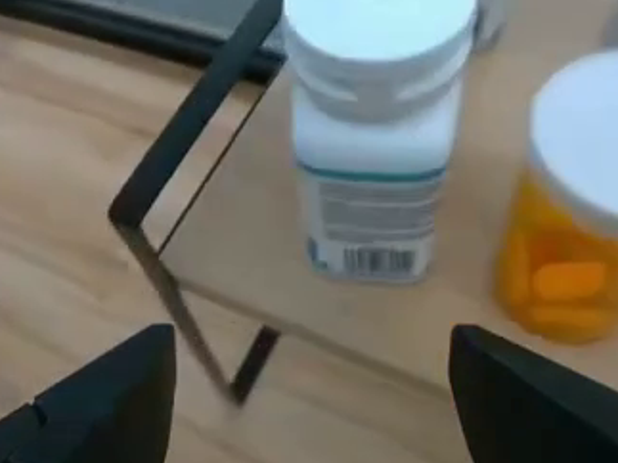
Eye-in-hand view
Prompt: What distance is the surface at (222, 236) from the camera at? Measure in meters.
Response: around 0.198 m

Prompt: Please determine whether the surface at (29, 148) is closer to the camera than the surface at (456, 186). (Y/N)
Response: N

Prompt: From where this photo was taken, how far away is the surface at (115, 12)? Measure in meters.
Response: around 0.475 m

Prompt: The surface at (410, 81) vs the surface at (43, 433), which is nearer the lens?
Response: the surface at (43, 433)

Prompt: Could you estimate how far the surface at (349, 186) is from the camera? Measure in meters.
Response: around 0.147 m

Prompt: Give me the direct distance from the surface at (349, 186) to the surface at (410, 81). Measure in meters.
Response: around 0.031 m

